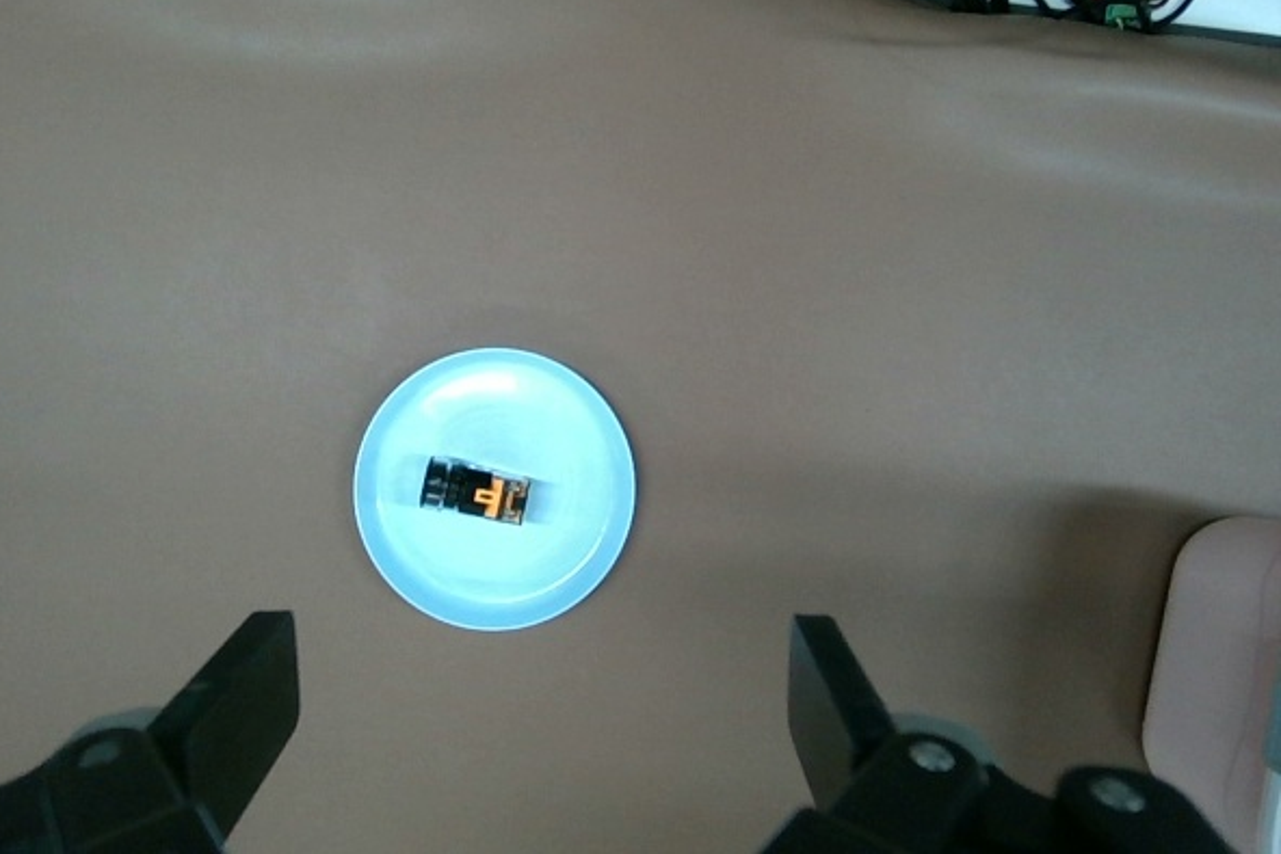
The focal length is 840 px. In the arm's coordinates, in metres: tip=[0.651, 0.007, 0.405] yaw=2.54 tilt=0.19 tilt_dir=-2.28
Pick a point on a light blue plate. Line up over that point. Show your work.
Light blue plate: pixel (509, 411)
Going straight down, the gripper lands at: (571, 496)
Error right in the picture ≈ -0.041 m
Error up in the picture ≈ 0.058 m
Picture right, in the arm's axes = (cos(yaw), sin(yaw)) = (cos(2.54), sin(2.54)) = (-0.824, 0.566)
Picture up, in the arm's axes = (-sin(yaw), cos(yaw)) = (-0.566, -0.824)
Move = error right × picture right + error up × picture up = -0.041 × (-0.824, 0.566) + 0.058 × (-0.566, -0.824) = (0.001, -0.071) m
Target = tip + move = (0.651, 0.007) + (0.001, -0.071) = (0.652, -0.064) m
Length of the move = √(0.001² + (-0.071)²) = 0.071 m
Lined up before moving (within 0.02 m)? 0.071 ≥ 0.02, so no
